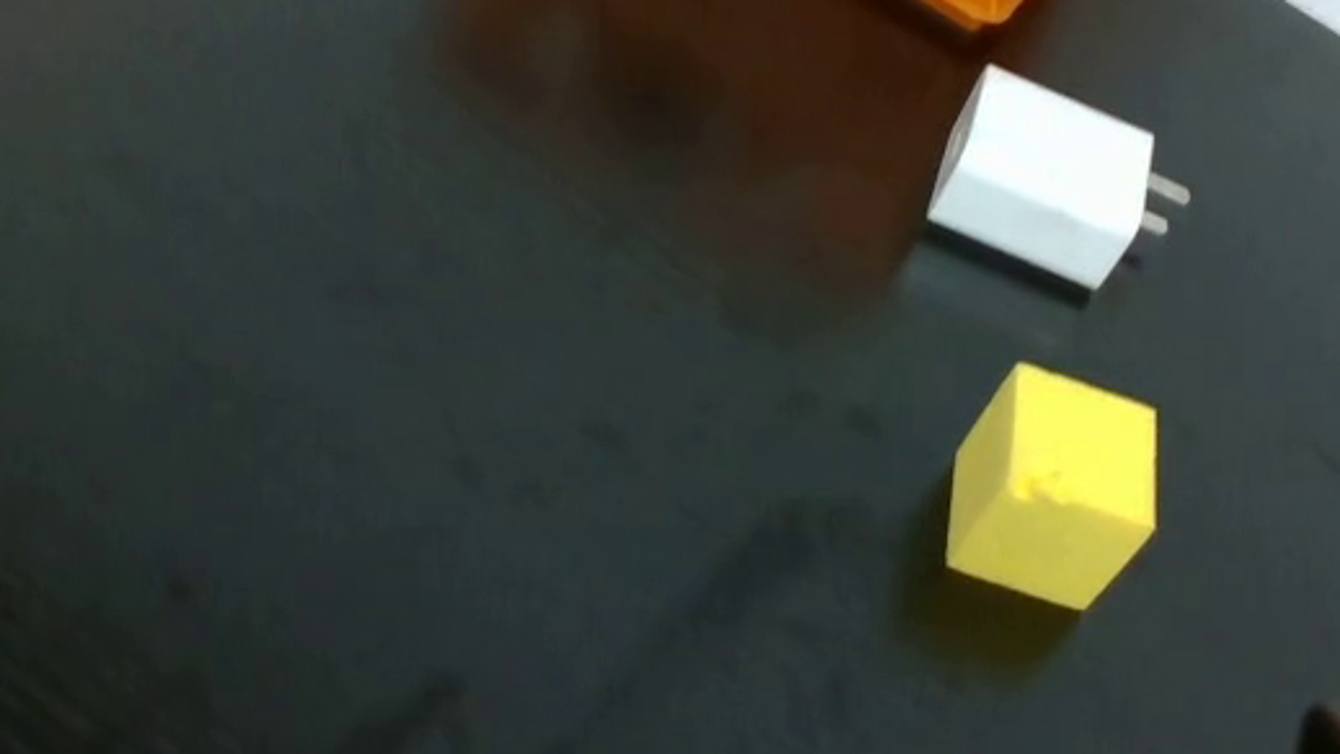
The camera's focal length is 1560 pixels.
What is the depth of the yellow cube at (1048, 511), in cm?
36.2
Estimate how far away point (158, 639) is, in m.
0.29
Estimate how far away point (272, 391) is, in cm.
33.0
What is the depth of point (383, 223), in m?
0.37
